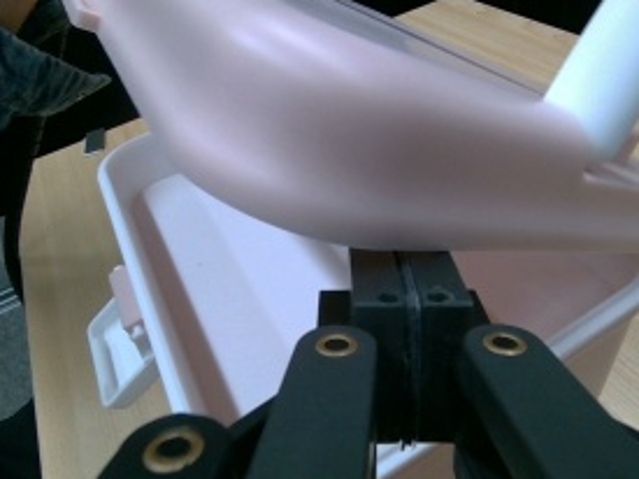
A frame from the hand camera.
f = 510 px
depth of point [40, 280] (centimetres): 41
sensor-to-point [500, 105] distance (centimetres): 8
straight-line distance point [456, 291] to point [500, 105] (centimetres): 3
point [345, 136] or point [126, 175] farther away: point [126, 175]
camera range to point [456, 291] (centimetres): 8
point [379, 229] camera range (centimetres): 8
